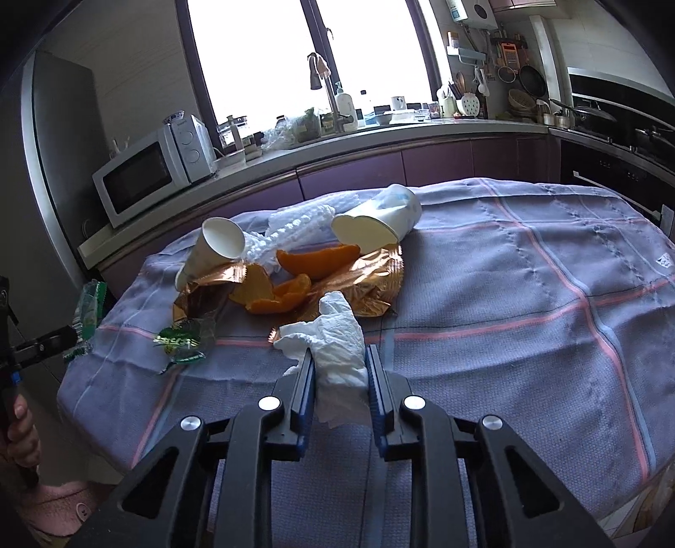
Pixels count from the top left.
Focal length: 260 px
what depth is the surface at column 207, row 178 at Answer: The surface at column 207, row 178 sits about 76.4 centimetres away.
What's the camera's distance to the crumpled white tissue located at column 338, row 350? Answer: That's 10.8 centimetres.
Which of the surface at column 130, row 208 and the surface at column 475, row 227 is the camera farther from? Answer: Farther: the surface at column 130, row 208
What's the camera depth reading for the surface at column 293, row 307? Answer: That's 20.1 centimetres.
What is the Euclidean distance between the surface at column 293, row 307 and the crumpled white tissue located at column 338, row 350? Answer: 9.9 centimetres or so.
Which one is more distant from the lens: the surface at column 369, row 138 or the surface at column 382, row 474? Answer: The surface at column 369, row 138 is further.
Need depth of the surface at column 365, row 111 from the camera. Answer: Estimated at 108.2 centimetres.
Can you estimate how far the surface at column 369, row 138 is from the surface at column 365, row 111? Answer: ~61.2 centimetres
